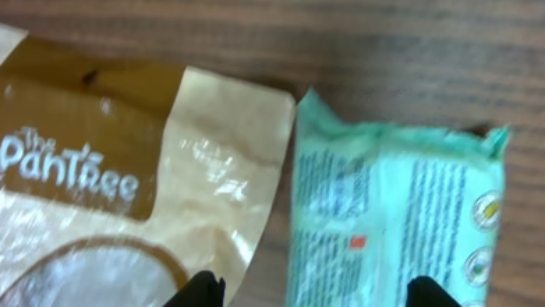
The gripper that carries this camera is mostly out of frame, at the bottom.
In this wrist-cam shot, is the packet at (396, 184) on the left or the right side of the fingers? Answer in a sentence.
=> Compared with the jaws, the packet at (396, 184) is off to the right.
